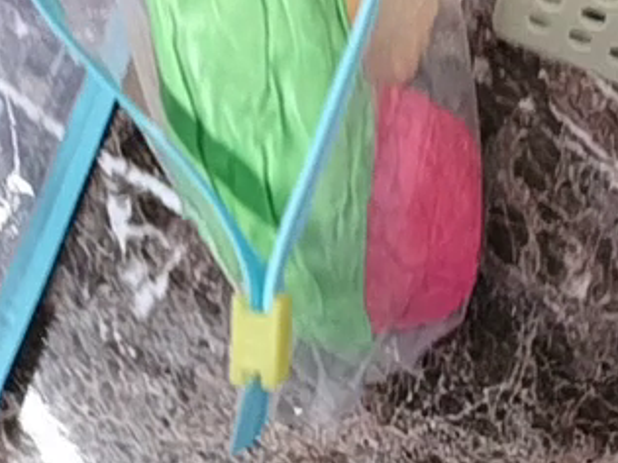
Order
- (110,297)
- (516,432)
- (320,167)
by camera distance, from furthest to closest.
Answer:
(110,297) > (516,432) > (320,167)

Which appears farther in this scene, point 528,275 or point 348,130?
point 528,275

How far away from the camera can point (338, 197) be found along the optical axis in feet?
0.405

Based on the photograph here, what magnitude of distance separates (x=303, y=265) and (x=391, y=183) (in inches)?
1.17

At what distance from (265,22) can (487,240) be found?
0.404ft

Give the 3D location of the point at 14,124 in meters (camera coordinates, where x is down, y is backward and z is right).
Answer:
(-0.041, -0.237, -0.112)

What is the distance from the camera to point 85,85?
234mm

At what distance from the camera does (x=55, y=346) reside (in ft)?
0.714

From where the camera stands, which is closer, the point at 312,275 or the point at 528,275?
the point at 312,275

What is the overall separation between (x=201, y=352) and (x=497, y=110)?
128 millimetres

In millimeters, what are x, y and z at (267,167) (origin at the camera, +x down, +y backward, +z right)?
(-11, -119, -7)

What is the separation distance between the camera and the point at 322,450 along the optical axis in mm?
204

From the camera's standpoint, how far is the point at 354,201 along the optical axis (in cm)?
12.9

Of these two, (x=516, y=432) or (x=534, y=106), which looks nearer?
(x=516, y=432)

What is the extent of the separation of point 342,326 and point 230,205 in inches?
1.66

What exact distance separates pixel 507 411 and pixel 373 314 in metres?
0.081

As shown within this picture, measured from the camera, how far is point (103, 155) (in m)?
0.232

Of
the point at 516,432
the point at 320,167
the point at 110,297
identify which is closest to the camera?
the point at 320,167

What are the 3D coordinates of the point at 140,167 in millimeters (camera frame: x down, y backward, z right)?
(-22, -229, -59)

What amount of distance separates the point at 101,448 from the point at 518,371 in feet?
0.452

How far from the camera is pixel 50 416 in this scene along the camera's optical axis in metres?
0.212

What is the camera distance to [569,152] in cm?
21.8

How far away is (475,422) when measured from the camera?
20.2 centimetres
